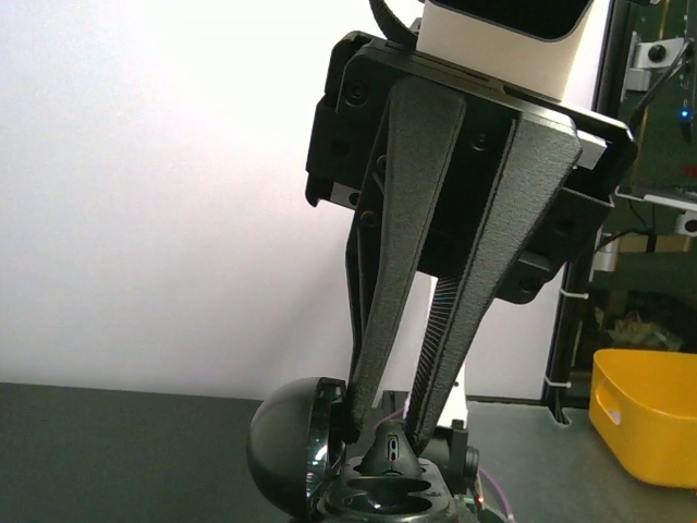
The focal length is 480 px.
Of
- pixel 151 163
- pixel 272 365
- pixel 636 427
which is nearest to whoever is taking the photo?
pixel 636 427

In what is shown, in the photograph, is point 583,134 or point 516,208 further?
point 583,134

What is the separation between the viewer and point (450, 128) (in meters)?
0.123

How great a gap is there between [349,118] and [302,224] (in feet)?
1.988

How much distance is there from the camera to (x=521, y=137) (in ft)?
0.401

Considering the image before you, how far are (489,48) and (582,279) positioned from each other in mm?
688

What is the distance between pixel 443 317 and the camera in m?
0.124

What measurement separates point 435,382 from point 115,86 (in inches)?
30.04

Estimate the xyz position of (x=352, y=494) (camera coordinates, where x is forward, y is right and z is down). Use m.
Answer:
(0.085, 0.001, 0.042)

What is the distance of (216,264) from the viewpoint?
2.542 ft

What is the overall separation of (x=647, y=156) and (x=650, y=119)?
0.054 metres

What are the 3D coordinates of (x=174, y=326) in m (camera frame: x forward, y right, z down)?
(0.802, -0.285, 0.107)

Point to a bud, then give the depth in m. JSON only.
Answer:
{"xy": [393, 449], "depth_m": 0.106}

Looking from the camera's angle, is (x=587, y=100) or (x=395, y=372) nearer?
(x=587, y=100)

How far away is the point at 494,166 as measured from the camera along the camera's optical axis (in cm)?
13.1

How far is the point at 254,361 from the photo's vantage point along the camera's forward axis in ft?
2.639

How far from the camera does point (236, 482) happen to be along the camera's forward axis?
60.2cm

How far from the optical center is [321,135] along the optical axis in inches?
6.26
